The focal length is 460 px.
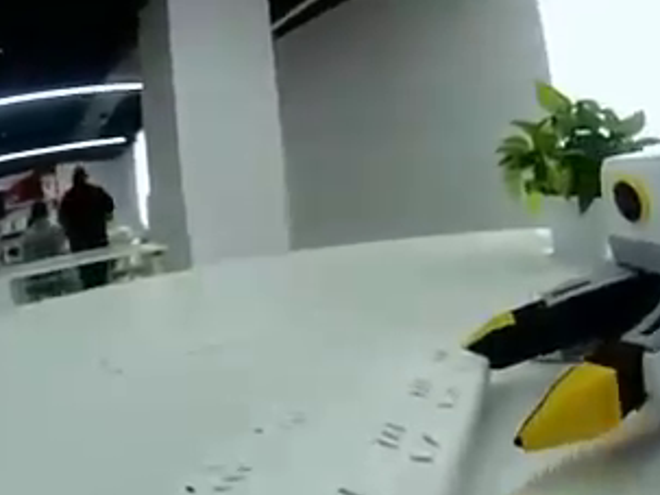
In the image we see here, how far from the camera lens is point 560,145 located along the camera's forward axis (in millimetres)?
848

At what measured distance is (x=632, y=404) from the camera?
15.2cm

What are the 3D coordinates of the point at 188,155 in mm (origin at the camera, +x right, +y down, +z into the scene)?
(-827, -577, 2661)

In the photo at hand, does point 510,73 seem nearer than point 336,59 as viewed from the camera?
Yes

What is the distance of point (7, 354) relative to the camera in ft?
1.366

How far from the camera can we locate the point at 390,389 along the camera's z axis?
0.187 meters

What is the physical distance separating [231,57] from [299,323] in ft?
9.098

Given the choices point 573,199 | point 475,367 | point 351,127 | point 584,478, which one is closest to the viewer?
point 584,478

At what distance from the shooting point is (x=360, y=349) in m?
0.357

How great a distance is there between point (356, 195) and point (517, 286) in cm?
280.1

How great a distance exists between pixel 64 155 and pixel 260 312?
16.262ft

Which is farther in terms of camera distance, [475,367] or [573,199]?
[573,199]

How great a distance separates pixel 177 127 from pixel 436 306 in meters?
2.489

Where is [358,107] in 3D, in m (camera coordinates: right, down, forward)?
(0.218, -1.011, 3.218)

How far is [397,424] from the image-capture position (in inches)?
6.15

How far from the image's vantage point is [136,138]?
16.095 ft

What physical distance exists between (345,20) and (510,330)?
340.9cm

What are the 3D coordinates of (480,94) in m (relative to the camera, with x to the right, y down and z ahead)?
(0.869, -0.911, 2.478)

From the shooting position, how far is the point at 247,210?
9.512 ft

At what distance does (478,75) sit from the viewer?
2462 millimetres

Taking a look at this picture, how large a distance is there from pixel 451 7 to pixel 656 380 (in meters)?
2.884

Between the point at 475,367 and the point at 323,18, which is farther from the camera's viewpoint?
the point at 323,18

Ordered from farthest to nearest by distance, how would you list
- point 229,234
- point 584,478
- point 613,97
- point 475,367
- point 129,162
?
1. point 129,162
2. point 229,234
3. point 613,97
4. point 475,367
5. point 584,478
